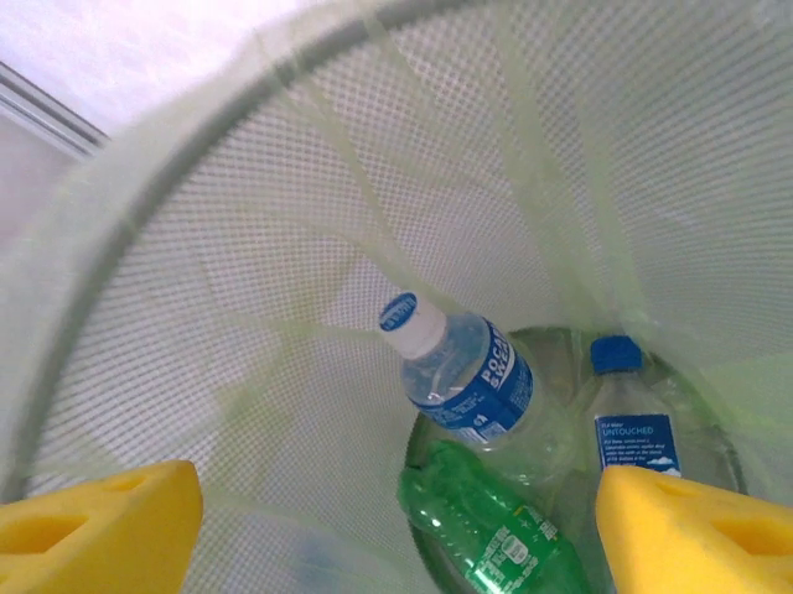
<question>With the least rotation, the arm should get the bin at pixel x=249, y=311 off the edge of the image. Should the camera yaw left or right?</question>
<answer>Right</answer>
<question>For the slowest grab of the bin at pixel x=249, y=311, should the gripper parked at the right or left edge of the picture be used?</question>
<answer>Right</answer>
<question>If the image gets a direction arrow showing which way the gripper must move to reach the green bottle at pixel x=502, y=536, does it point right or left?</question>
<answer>Right</answer>
